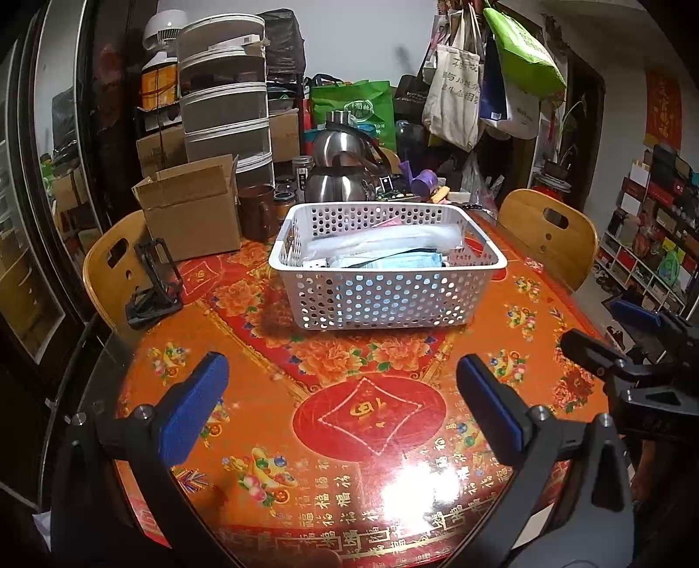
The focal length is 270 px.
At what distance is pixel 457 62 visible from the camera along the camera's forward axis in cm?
66.6

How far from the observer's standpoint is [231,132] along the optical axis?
537 millimetres

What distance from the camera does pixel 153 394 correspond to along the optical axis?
0.923ft

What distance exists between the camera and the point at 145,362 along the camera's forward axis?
0.323m

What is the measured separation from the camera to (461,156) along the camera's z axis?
974 mm

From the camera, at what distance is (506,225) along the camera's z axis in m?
0.821

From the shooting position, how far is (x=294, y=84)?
0.890m

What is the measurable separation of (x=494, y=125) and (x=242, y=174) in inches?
33.01

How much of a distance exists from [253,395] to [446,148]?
1.247 meters

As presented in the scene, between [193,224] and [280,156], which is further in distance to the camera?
[280,156]

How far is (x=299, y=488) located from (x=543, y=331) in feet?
1.437

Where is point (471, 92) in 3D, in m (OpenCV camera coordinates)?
(0.463, -0.654, 0.704)

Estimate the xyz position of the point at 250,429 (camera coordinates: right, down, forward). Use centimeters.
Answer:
(-10.5, 17.7, 26.3)

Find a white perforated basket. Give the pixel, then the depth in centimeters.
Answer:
[383,302], 33.0 centimeters

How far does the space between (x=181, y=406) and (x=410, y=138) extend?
1392mm

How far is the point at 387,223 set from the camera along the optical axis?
48.1 centimetres

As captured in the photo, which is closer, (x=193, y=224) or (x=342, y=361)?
(x=342, y=361)

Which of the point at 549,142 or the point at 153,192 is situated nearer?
the point at 153,192
